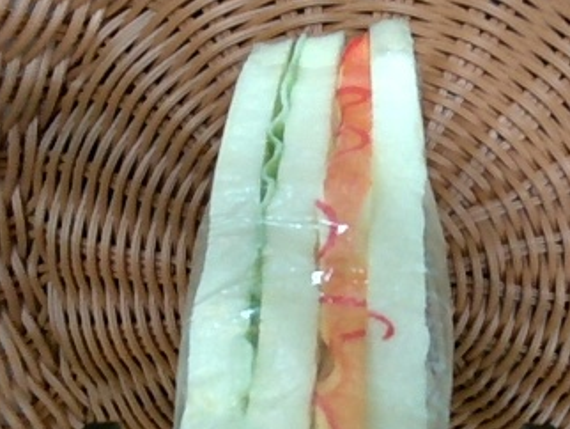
Input: How far apart, point to point, are the sandwich at (321, 403) and the spot at pixel (338, 163)?
Output: 0.052 m.
Input: What's the range from the camera to the spot at pixel (416, 316)?
Output: 0.136 m.
